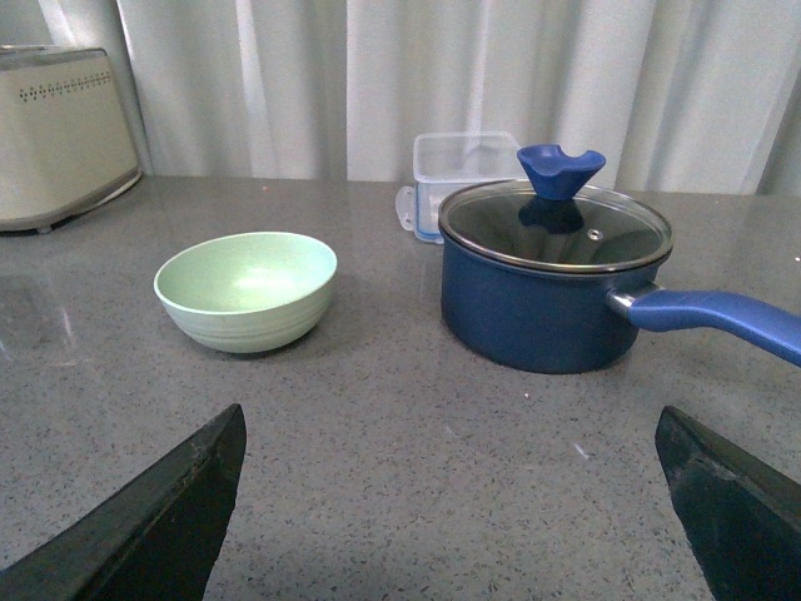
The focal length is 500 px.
Prompt: Is the green bowl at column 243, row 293 left or right of the gripper, and by how much (cm)? Roughly is fine.
Response: Just about 14 cm to the left.

Prompt: Depth estimate for the green bowl, please. In cm, please. Roughly is fine.
Response: The depth is 42 cm.

